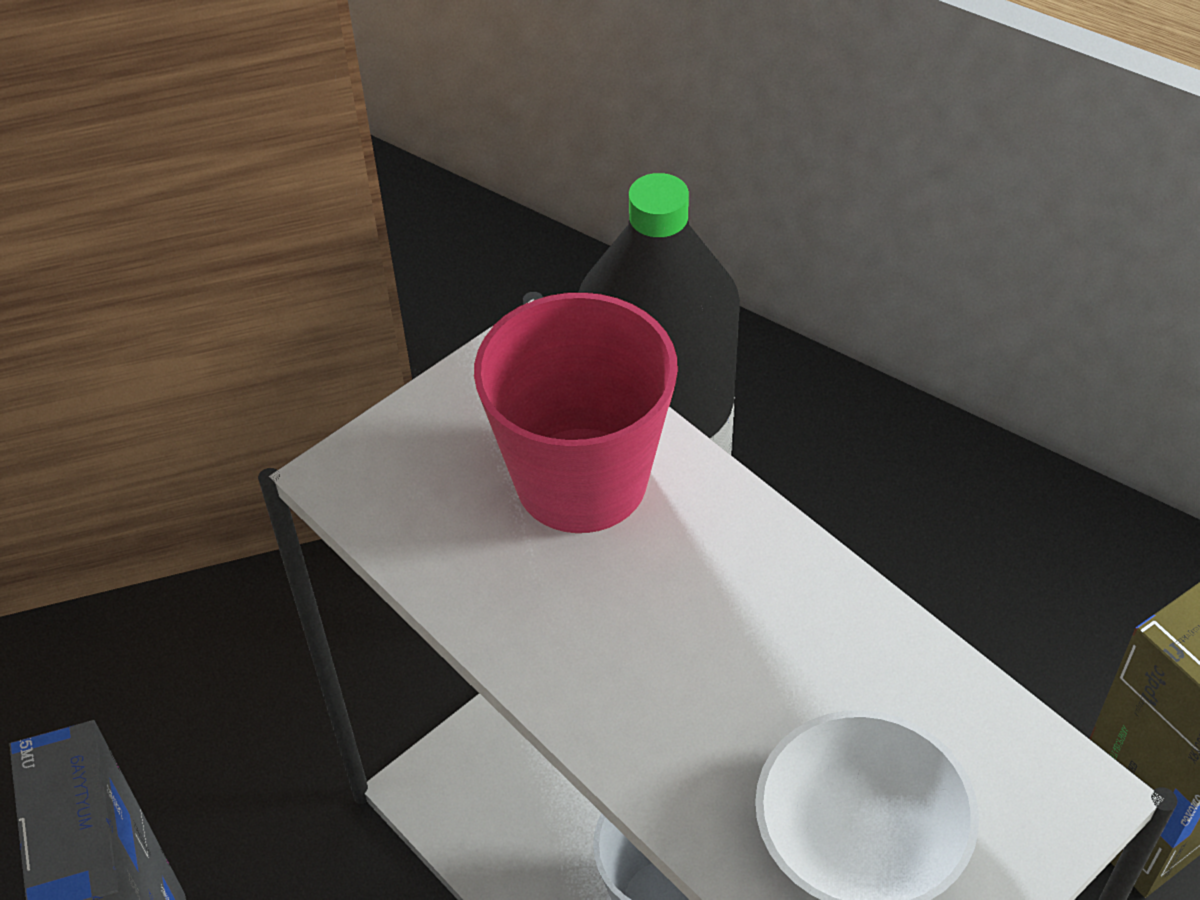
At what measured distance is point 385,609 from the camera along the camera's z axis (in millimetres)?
1065

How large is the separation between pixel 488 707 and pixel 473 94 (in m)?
0.484

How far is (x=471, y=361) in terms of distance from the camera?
0.785 m

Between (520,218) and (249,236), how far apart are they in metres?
0.421

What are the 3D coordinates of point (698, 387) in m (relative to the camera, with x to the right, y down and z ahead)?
(0.053, -0.034, 0.904)

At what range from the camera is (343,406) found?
3.313 feet

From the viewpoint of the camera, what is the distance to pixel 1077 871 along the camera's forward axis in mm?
620

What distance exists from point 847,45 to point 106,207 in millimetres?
444

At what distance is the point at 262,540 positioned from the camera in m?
1.085

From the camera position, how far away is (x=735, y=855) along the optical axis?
62.7 centimetres

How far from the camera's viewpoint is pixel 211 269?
2.947 ft

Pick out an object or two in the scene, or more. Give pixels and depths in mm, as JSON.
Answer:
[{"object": "bowl", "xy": [867, 809], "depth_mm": 633}]

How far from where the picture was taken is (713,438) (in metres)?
0.949

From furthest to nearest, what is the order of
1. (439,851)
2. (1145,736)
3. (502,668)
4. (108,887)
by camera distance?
1. (439,851)
2. (1145,736)
3. (108,887)
4. (502,668)

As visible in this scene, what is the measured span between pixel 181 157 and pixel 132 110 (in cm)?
3.8

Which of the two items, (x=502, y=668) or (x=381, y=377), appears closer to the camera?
(x=502, y=668)

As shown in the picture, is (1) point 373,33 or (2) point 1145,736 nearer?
(2) point 1145,736

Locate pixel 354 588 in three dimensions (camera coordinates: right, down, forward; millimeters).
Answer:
(-157, 89, 1076)
